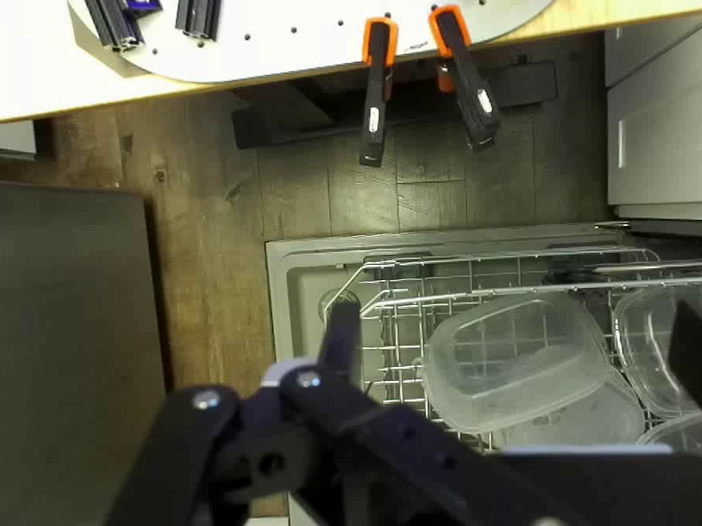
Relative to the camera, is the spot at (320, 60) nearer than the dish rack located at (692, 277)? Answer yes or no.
yes
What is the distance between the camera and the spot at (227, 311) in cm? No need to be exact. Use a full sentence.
Relative to the camera, the spot at (227, 311) sits at a depth of 139 cm.
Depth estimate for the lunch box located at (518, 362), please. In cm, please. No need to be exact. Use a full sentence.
From where the picture was taken, the lunch box located at (518, 362) is about 65 cm away.
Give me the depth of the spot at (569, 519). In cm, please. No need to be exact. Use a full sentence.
The spot at (569, 519) is at a depth of 7 cm.
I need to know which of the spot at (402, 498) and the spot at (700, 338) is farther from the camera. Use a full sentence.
Of the pair the spot at (402, 498) and the spot at (700, 338), the one farther out is the spot at (700, 338).
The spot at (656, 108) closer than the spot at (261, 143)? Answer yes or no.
yes
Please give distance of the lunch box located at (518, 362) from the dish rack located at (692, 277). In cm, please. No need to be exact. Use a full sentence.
The dish rack located at (692, 277) lies at a distance from the lunch box located at (518, 362) of about 22 cm.
